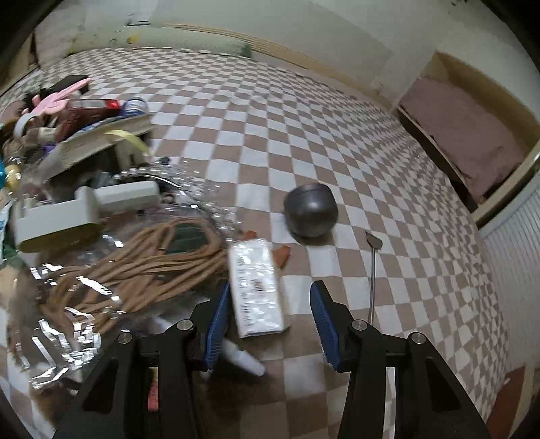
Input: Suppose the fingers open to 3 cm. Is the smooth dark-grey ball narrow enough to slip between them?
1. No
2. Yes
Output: 1
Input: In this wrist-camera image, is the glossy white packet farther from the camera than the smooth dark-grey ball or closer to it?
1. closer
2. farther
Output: 1
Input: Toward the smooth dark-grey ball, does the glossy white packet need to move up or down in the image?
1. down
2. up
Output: 2
